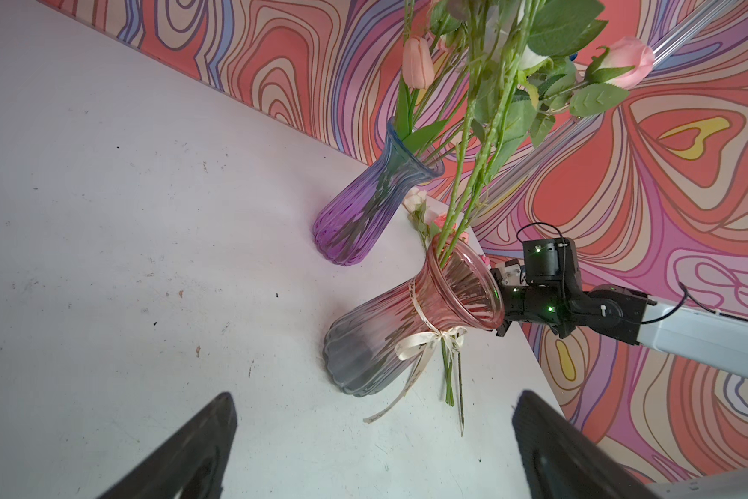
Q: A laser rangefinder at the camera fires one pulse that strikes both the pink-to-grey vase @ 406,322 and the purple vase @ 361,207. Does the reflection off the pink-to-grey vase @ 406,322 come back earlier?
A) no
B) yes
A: B) yes
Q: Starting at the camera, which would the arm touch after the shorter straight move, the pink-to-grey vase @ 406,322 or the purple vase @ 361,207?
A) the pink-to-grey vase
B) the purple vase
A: A) the pink-to-grey vase
